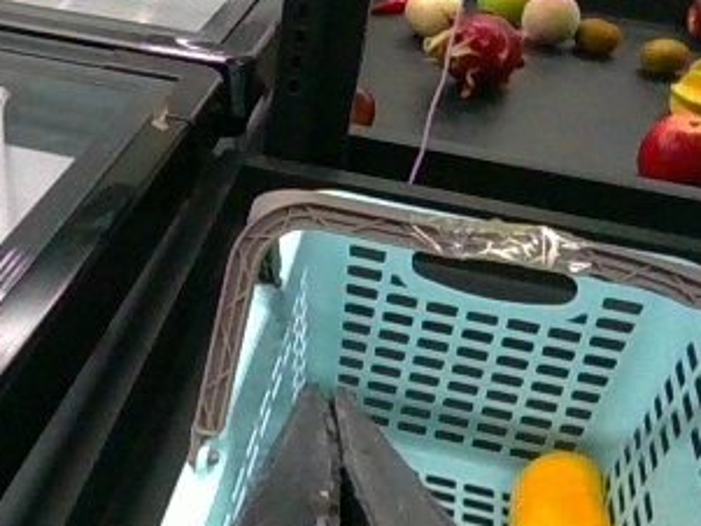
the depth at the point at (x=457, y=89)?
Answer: 1.295 m.
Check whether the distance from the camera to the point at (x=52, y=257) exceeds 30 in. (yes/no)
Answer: No.
